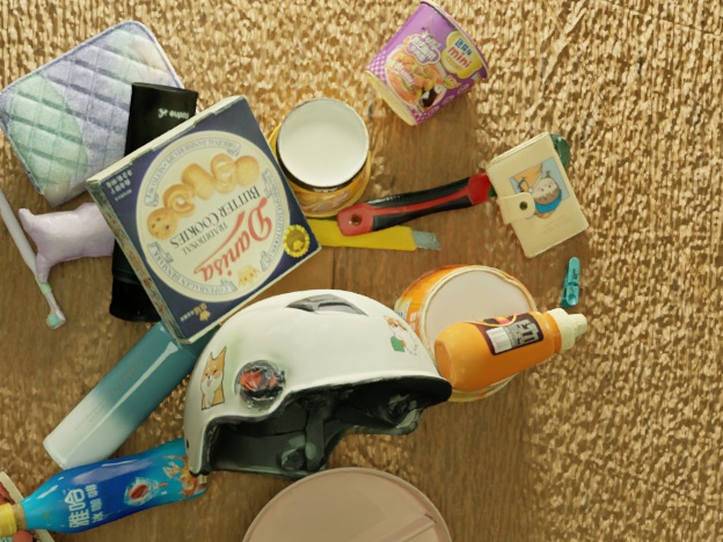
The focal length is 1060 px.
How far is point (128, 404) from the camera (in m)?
1.07
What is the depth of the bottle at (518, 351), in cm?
101.8
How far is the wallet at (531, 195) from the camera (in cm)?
115.2
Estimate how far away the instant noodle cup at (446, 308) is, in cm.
110.4
